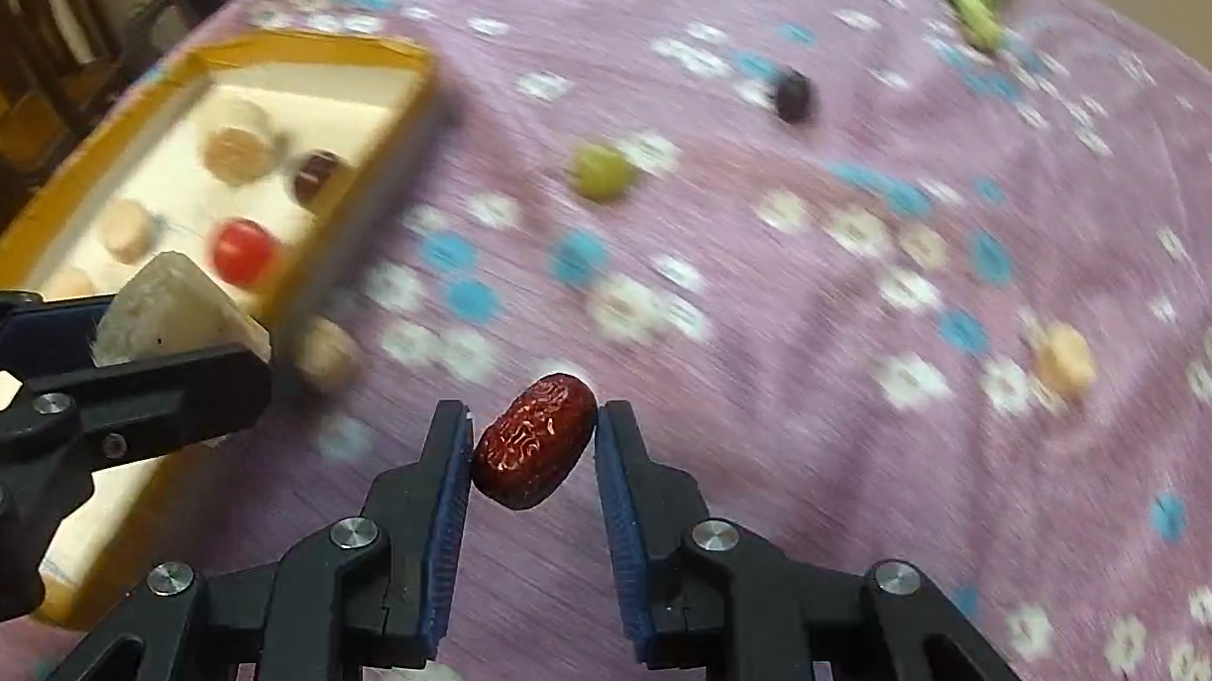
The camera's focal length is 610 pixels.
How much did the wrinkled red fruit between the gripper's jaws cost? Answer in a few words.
Can't tell from the photo.
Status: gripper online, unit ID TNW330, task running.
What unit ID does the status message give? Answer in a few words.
TNW330
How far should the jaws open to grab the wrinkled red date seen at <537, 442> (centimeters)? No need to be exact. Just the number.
2
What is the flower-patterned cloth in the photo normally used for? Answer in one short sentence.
It is normally used to cover and protect a surface such as a table.
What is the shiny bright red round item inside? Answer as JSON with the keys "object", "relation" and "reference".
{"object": "bright red round item", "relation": "in", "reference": "shallow box with yellow edges"}
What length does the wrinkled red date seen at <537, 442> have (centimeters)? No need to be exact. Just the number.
3
